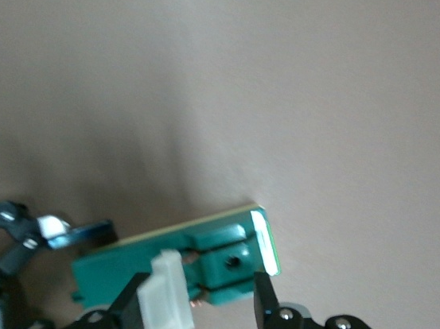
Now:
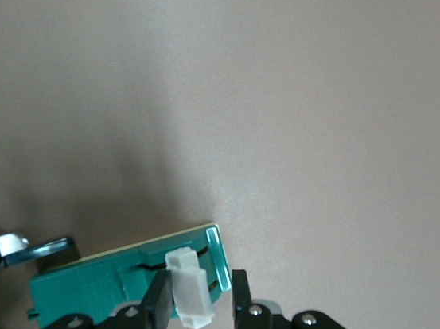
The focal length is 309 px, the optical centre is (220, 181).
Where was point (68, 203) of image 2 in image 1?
[106, 183]
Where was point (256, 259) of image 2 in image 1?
[304, 242]
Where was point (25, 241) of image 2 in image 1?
[65, 223]
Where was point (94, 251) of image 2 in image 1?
[134, 233]
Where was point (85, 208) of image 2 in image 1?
[124, 189]
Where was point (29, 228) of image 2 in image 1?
[68, 210]
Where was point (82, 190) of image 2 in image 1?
[120, 170]
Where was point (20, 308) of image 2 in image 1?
[65, 291]
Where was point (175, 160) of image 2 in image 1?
[217, 137]
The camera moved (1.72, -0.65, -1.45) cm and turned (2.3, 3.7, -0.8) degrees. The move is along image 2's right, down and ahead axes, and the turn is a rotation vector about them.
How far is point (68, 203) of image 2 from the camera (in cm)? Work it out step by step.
Match in image 1: (106, 183)
Lens distortion: small
Without the rotation = (106, 183) rotated by (-2.3, -3.7, 0.8) degrees = (83, 194)
Parallax in x = 83 - 68 = 15 px
Pixels from centre = 83 - 220 = -137 px
Depth = (focal length × move right - pixels from centre × move ahead) / parallax = (309 × 1.72 - (-137) × (-1.45)) / 15 = (531.48 - 198.65) / 15 = 332.83 / 15 = 22.2 cm
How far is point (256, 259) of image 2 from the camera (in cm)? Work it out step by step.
Match in image 1: (304, 242)
Lens distortion: small
Without the rotation = (304, 242) rotated by (-2.3, -3.7, 0.8) degrees = (283, 255)
Parallax in x = 283 - 256 = 27 px
Pixels from centre = 283 - 220 = 63 px
Depth = (focal length × move right - pixels from centre × move ahead) / parallax = (309 × 1.72 - 63 × (-1.45)) / 27 = (531.48 - (-91.35)) / 27 = 622.83 / 27 = 23.1 cm
